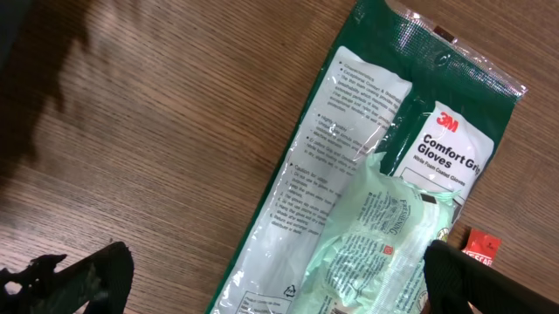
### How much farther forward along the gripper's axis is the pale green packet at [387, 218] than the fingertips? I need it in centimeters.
The pale green packet at [387, 218] is 5.1 cm ahead.

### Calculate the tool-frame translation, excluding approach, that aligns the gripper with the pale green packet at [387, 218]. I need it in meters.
The alignment correction needed for the pale green packet at [387, 218] in the gripper's own frame is 0.058 m right and 0.023 m down.

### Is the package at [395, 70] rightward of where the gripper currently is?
Yes.

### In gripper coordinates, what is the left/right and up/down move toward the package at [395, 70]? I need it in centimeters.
To line the gripper up with the package at [395, 70] in its own frame, it should move 7.3 cm right and 4.3 cm up.

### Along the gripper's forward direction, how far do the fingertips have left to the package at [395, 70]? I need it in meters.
Roughly 0.116 m.

